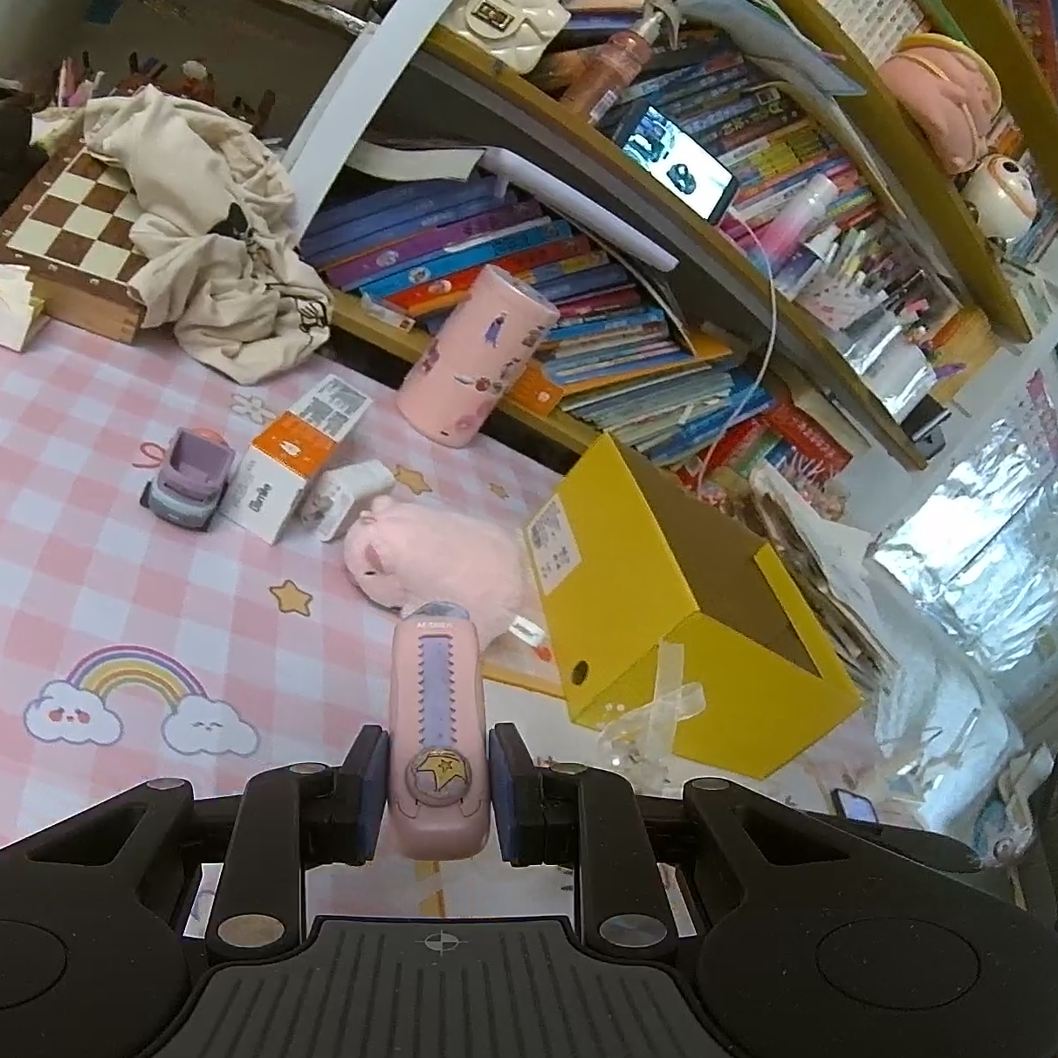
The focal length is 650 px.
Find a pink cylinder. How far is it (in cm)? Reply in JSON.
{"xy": [493, 332], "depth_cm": 54.2}
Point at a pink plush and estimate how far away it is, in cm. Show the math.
Pixel: (410, 557)
Endpoints: (349, 528), (524, 600)
Size in the image = sqrt((524 - 349)**2 + (600 - 528)**2) = 189 px
Actual size ~ 11.0 cm
Distance from the camera = focal length * actual size / size in the image = 650 * 11.0 / 189 = 37.8 cm
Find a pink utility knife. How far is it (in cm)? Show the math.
Pixel: (440, 801)
Endpoints: (390, 733), (483, 728)
Size in the image = sqrt((483 - 390)**2 + (733 - 728)**2) = 93 px
Actual size ~ 1.9 cm
Distance from the camera = focal length * actual size / size in the image = 650 * 1.9 / 93 = 13.3 cm
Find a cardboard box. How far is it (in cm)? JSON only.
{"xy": [639, 565], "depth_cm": 42.4}
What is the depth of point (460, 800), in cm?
12.5
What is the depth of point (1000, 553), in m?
1.48
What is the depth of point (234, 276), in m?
0.46
